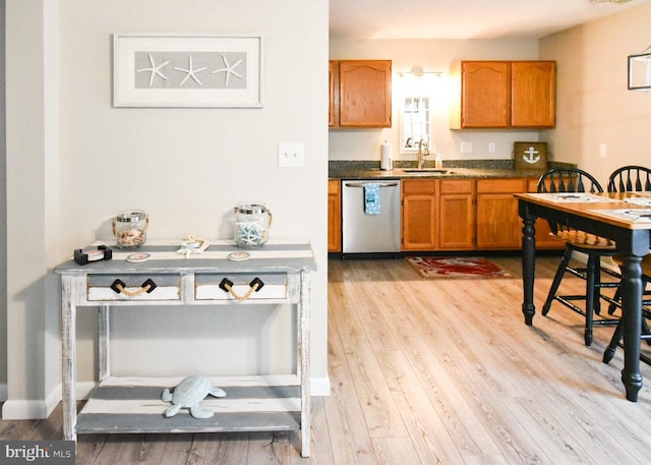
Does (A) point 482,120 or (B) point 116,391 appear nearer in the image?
(B) point 116,391

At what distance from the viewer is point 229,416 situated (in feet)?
8.58

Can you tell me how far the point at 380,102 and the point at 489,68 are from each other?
3.77 ft

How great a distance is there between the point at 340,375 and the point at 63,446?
141 cm

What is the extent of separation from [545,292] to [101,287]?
3694 mm

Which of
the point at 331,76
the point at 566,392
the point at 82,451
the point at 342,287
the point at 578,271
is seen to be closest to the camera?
the point at 82,451

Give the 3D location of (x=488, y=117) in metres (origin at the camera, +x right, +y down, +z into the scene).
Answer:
(1.65, -1.16, 6.83)

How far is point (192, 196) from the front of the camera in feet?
9.88

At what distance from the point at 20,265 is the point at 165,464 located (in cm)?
105

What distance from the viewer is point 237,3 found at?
292 cm

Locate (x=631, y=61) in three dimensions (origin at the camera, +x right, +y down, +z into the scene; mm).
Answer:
(1795, -1004, 3961)

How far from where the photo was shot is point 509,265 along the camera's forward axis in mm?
6312

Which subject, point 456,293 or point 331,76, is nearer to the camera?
point 456,293

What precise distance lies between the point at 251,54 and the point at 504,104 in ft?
14.6

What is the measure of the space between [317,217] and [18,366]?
4.71 feet

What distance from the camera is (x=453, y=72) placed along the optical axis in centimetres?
702

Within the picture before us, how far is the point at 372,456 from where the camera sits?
8.46 feet

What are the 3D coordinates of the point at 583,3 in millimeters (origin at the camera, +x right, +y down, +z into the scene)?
(1994, -1770, 5215)

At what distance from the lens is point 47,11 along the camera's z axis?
2.77 meters

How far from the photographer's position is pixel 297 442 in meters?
2.69

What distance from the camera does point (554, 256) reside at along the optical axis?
263 inches

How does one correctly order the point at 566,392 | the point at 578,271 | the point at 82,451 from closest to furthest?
the point at 82,451 → the point at 566,392 → the point at 578,271
